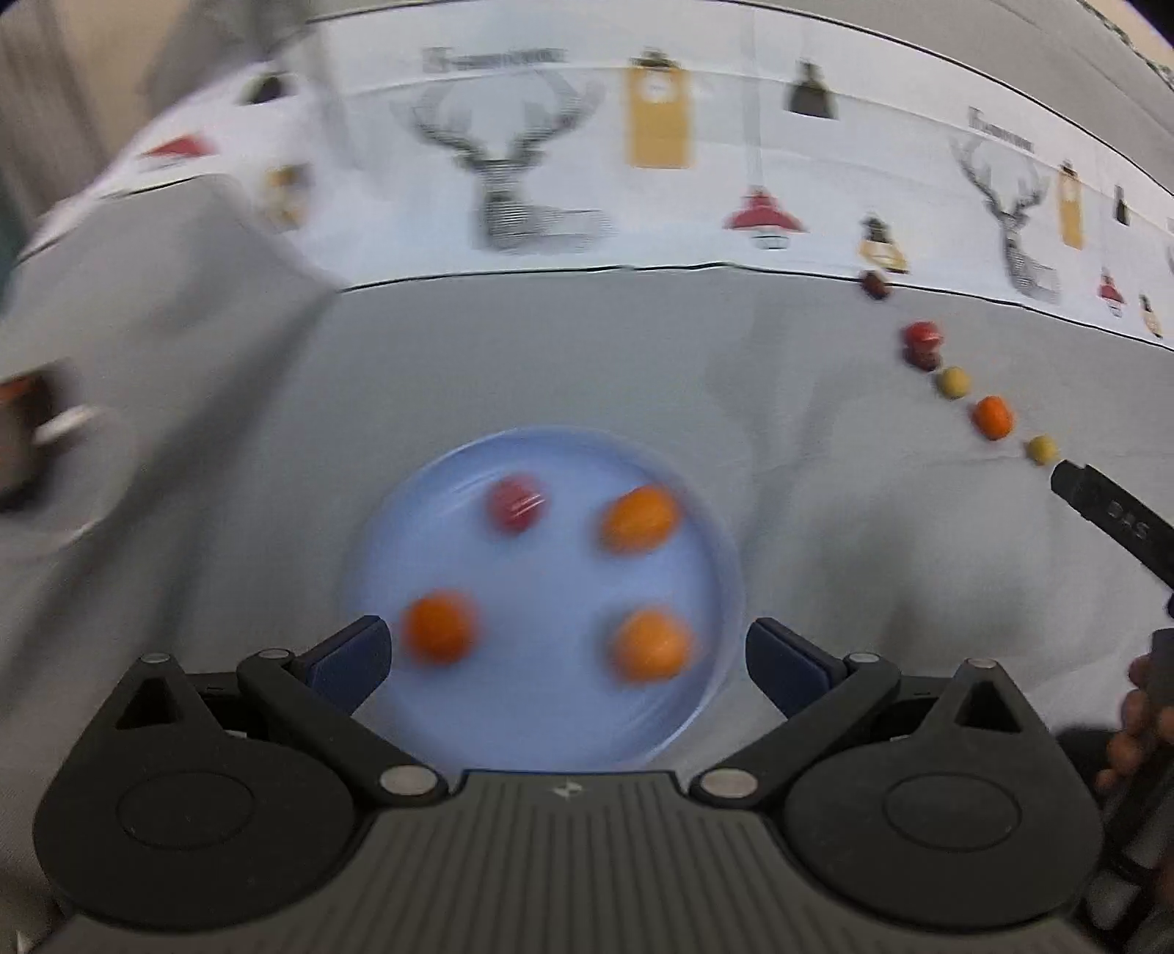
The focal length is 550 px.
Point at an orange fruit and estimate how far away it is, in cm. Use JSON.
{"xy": [646, 514], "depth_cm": 30.0}
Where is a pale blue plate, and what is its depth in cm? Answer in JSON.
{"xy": [536, 700], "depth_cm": 27.0}
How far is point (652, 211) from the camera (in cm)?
47.8
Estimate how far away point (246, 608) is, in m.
0.274
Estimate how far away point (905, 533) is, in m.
0.321
